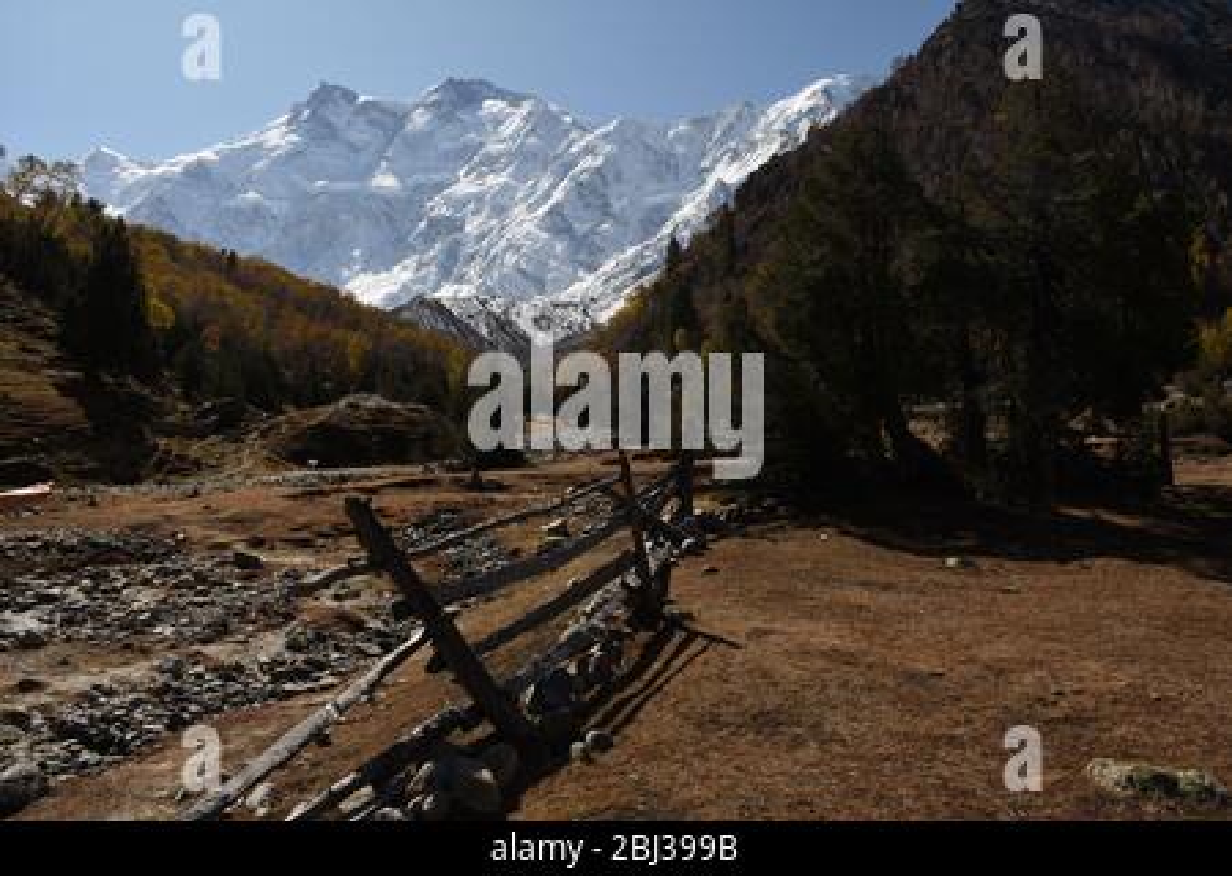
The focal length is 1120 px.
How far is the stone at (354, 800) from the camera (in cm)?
1020.3
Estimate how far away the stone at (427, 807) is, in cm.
974.6
